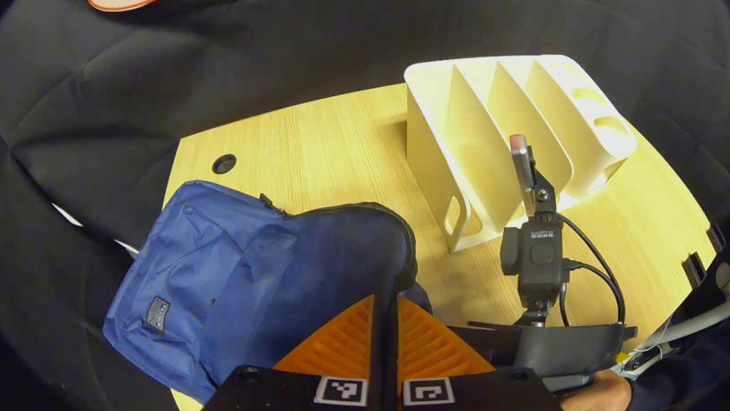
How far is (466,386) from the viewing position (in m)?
0.065

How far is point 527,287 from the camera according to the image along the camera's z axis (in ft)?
0.569

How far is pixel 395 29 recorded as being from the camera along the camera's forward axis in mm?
457

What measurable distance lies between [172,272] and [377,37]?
57.2cm

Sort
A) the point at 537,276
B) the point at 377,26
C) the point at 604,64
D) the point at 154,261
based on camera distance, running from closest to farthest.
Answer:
the point at 537,276, the point at 154,261, the point at 377,26, the point at 604,64

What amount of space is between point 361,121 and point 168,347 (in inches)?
22.35

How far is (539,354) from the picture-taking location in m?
0.127

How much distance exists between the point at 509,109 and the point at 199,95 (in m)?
0.598

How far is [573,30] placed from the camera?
0.460 m

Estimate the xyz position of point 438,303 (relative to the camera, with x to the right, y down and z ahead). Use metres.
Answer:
(0.099, 0.155, 0.365)

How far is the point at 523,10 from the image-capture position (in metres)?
0.407

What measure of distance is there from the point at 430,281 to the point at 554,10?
28.47 inches

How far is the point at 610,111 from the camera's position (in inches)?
12.91

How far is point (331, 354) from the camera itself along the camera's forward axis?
95 mm

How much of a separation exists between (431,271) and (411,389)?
0.339m

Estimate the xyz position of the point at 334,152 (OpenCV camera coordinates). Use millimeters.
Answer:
(-60, -116, 538)

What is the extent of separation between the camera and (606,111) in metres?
0.330

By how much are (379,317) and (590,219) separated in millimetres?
479

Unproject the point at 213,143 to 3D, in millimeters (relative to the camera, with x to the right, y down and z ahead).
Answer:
(-349, -156, 579)

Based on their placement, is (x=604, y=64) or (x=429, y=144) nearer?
(x=429, y=144)

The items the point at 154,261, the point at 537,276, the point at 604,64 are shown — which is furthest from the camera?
the point at 604,64

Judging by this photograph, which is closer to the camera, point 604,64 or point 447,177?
point 447,177
